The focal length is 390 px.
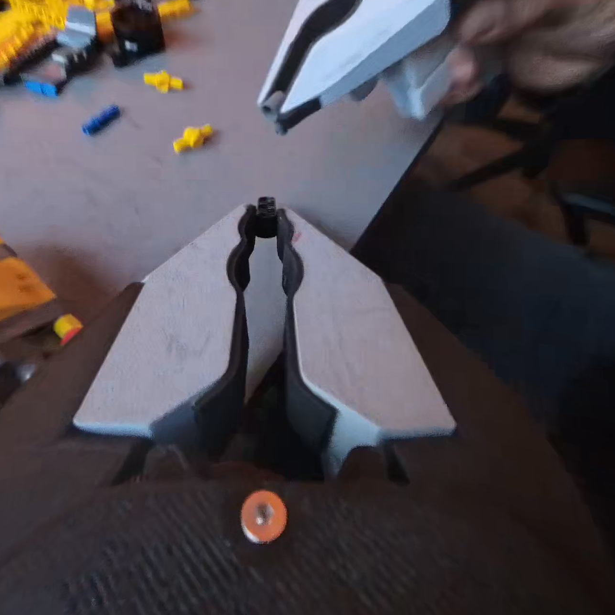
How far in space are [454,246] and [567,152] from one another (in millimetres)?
113

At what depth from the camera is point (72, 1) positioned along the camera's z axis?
0.221 metres

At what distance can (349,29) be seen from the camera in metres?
0.118

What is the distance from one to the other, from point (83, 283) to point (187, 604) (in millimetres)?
139

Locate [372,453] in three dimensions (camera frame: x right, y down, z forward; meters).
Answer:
(0.010, 0.022, 0.066)

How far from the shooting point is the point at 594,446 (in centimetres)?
22.6

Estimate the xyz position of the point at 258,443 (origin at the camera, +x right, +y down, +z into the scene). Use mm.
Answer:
(-19, 47, 146)

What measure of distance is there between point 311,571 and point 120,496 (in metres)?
0.026

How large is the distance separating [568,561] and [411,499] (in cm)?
2.0

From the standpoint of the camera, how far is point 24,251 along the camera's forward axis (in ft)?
0.505

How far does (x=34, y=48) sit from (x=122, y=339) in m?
0.236

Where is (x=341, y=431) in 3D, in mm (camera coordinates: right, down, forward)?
(5, 20, 72)

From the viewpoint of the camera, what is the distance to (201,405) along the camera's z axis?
7.0 centimetres

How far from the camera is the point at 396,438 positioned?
0.227ft

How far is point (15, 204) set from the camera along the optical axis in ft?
0.532

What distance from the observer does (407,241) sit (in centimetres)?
28.3

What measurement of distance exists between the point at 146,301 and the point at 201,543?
0.052m

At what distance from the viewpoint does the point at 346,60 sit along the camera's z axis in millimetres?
120
